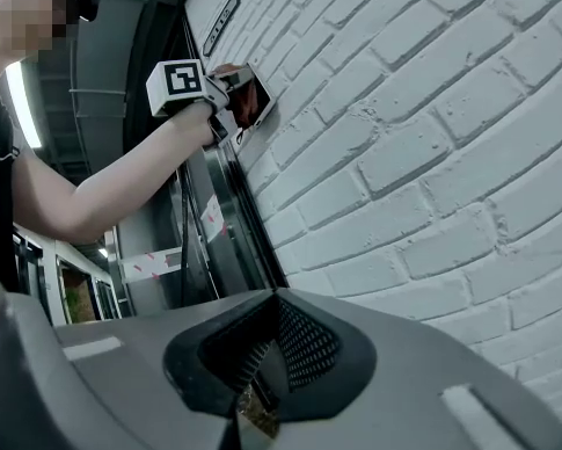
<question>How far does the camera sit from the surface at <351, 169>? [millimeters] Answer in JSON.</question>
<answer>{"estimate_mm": 236}</answer>
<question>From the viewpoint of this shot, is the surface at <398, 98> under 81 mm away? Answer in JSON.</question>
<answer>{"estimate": false}</answer>
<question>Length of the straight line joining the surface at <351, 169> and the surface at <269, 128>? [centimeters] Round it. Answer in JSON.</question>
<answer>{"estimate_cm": 20}</answer>
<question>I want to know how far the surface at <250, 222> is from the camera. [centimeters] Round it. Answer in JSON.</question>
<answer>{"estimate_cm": 39}</answer>
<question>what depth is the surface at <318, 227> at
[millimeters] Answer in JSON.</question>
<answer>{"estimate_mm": 299}</answer>
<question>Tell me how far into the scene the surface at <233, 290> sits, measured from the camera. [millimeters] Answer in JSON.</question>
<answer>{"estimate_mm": 1026}</answer>
